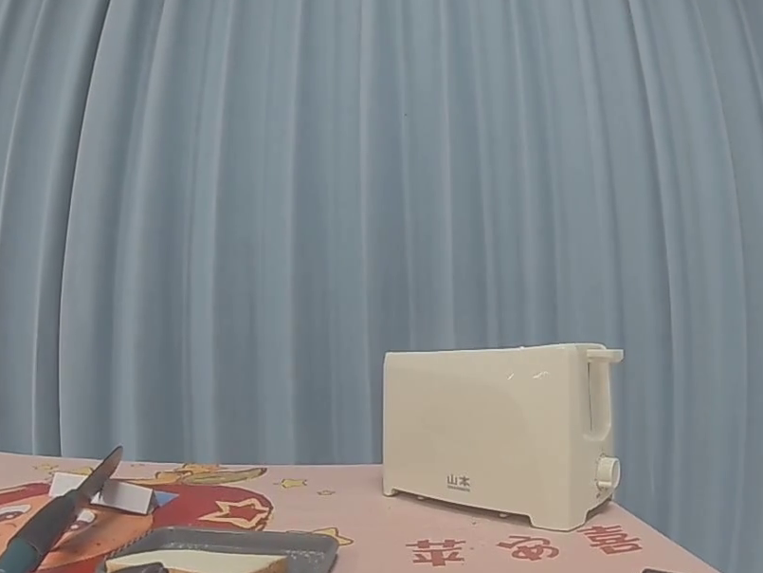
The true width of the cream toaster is 0.150 m.
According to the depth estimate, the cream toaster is 0.429 m from the camera.
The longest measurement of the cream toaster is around 0.234 m.
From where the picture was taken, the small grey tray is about 0.353 m away.
